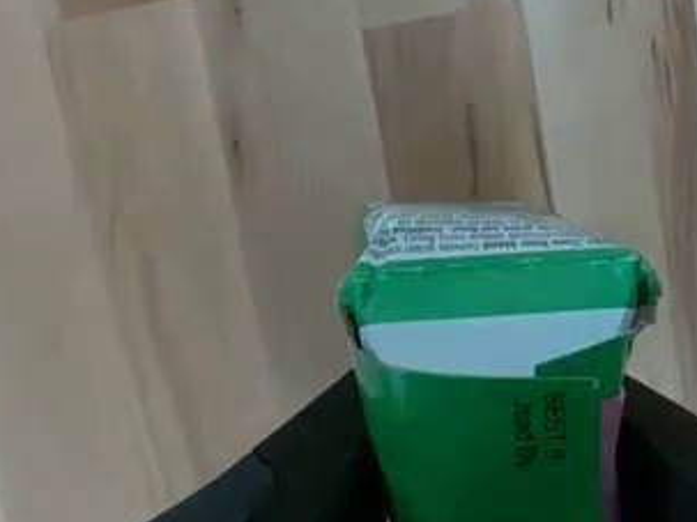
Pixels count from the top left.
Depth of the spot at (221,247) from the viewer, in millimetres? 218 mm
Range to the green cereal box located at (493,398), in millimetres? 74 mm
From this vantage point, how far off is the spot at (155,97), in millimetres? 216 mm
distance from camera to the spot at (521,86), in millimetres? 199 mm
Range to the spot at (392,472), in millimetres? 79 mm
